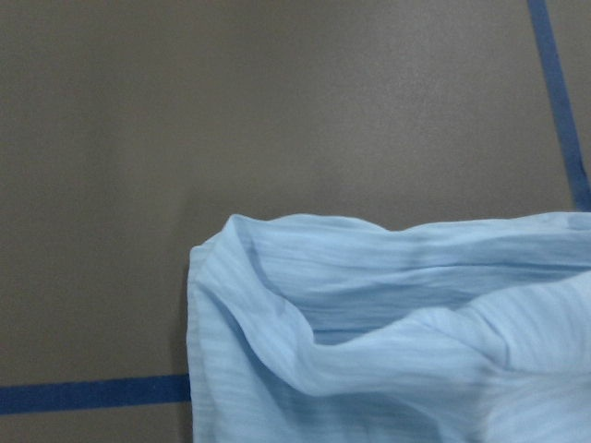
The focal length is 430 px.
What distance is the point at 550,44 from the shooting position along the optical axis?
20.8 cm

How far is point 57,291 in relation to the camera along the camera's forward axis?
167 mm

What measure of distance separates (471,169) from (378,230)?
5.3cm

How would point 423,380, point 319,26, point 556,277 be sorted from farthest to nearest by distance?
point 319,26 → point 556,277 → point 423,380

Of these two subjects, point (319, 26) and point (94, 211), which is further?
point (319, 26)

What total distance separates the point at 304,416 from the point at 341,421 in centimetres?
1.4

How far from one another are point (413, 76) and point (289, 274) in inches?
4.29

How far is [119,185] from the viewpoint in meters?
0.177

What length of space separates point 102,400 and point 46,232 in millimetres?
69

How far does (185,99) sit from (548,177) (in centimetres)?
16.6

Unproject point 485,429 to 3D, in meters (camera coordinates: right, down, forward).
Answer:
(0.072, 0.078, 0.163)

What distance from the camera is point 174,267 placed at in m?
0.172

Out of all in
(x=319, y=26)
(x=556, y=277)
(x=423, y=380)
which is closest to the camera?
(x=423, y=380)

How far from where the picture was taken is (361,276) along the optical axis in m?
0.171

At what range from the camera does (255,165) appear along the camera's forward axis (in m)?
0.183

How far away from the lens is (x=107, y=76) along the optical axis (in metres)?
0.187

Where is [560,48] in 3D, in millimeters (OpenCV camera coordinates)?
(129, -86, 208)

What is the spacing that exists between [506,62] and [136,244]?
18.8 centimetres

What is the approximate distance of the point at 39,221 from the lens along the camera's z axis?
17.2 cm

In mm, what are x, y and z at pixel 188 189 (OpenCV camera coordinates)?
(-45, -14, 179)

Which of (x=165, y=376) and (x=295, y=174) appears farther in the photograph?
(x=295, y=174)

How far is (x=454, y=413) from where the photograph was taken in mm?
162
